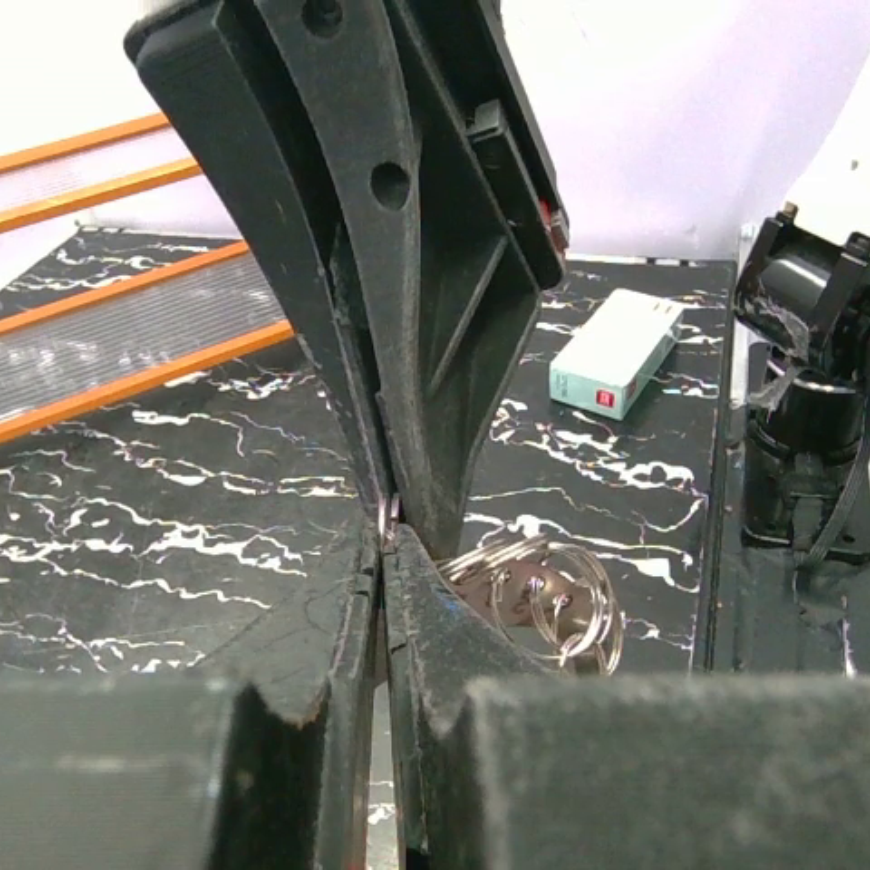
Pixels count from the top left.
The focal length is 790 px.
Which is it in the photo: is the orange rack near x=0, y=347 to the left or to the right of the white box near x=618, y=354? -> left
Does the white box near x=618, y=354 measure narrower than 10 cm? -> yes
